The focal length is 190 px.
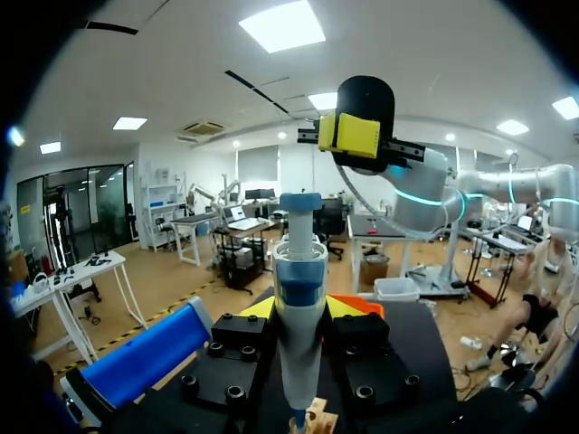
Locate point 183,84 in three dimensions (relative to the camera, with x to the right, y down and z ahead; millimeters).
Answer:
(-1435, -1764, 1564)

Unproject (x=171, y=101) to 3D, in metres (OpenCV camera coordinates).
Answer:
(-1.856, -1.819, 1.890)

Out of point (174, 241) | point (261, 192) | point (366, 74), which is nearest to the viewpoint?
point (366, 74)

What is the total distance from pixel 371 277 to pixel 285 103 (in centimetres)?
293.9

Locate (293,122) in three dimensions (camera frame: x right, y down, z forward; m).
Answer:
(-0.105, -2.139, 3.549)

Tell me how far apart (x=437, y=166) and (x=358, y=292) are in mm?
2078

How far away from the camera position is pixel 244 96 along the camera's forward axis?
230.9cm

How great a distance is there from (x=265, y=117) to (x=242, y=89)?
52.03 inches

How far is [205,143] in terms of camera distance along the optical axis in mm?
4282

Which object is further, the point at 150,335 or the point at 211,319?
the point at 211,319

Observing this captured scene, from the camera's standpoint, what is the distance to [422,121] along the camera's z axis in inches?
105.84

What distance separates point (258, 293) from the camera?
210.9 cm

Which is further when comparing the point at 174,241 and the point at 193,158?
the point at 193,158

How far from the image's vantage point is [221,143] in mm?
4553

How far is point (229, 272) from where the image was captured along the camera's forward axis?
244.6 cm

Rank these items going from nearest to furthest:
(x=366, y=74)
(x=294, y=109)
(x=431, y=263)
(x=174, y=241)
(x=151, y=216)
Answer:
(x=366, y=74)
(x=431, y=263)
(x=294, y=109)
(x=151, y=216)
(x=174, y=241)

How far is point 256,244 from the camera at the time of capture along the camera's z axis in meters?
2.872

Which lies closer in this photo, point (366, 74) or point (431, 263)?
point (366, 74)

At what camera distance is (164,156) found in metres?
3.751

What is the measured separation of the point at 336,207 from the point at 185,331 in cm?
326.1

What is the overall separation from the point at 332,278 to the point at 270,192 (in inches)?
153.81

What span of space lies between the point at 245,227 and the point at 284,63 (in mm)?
1956

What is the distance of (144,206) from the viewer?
3.430 metres
